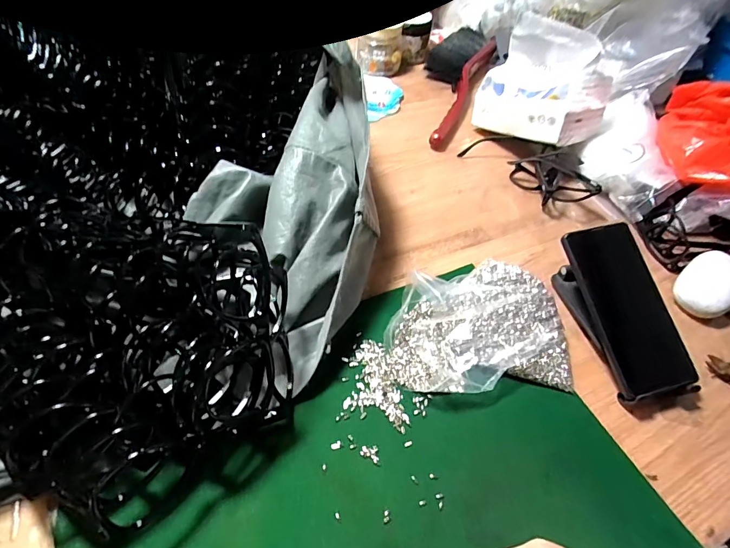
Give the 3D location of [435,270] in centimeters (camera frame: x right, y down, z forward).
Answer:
(8.2, -0.4, 46.7)

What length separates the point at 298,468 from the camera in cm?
32.1

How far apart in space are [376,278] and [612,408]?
0.852 feet

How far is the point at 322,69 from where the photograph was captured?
0.502m

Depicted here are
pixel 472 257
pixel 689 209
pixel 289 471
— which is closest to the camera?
pixel 289 471

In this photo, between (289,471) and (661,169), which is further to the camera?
(661,169)

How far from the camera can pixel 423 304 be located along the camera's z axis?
41.2cm

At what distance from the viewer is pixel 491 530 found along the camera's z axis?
0.302m

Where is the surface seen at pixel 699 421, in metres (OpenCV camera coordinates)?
(0.306, 0.135, 0.369)

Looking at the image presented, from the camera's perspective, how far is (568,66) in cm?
53.2

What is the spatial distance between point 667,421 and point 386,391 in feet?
0.841

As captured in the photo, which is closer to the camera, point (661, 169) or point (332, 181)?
point (332, 181)

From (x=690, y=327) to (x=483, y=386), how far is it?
0.273 m

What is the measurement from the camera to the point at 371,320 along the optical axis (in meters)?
0.414

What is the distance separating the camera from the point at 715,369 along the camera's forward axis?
0.403m

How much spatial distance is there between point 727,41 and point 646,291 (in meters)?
0.680

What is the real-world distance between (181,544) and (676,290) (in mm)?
537

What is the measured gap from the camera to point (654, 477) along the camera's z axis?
0.335 metres

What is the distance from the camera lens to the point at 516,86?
0.588 m

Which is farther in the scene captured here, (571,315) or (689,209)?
(689,209)

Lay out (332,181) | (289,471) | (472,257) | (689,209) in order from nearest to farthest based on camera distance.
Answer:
1. (289,471)
2. (332,181)
3. (472,257)
4. (689,209)

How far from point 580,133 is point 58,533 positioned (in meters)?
0.682

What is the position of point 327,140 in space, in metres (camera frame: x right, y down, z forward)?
(-0.040, -0.142, 0.429)
